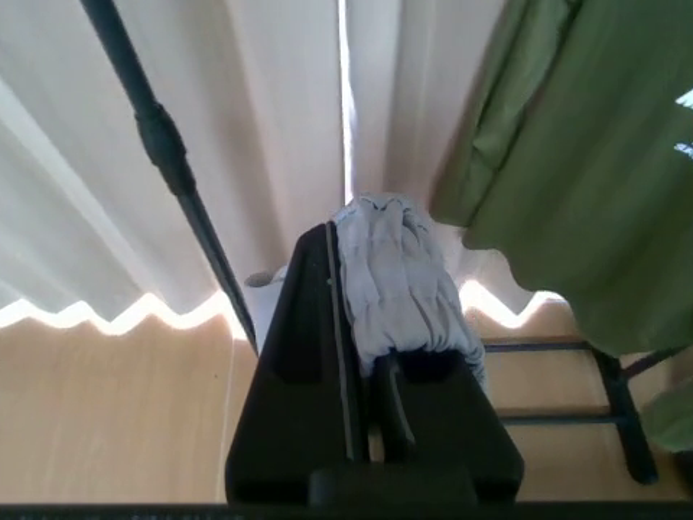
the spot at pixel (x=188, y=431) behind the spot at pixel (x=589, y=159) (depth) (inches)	21.1
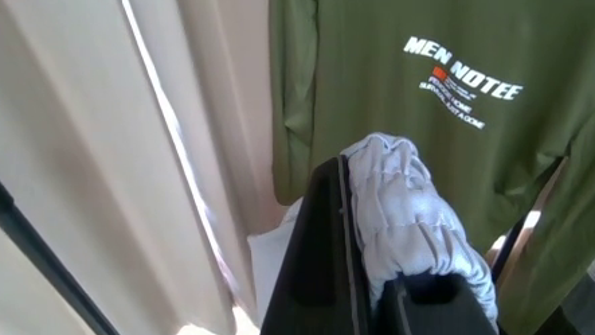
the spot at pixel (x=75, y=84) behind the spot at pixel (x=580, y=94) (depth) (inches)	6.5
